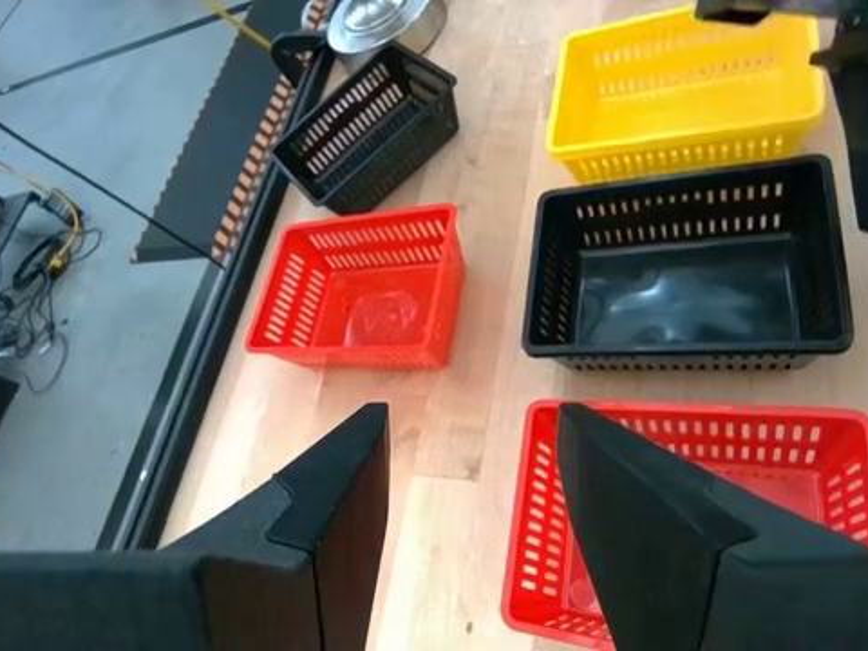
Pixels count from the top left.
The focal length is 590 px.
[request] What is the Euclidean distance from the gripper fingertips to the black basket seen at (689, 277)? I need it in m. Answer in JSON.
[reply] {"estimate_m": 0.301}
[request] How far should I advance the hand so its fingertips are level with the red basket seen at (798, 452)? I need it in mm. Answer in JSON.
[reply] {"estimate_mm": 145}
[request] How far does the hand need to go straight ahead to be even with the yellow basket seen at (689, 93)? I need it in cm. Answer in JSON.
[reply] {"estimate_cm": 35.7}
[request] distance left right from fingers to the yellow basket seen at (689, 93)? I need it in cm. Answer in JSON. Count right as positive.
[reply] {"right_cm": 18.4}
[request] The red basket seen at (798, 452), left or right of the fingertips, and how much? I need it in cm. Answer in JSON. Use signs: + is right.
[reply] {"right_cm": 17.0}
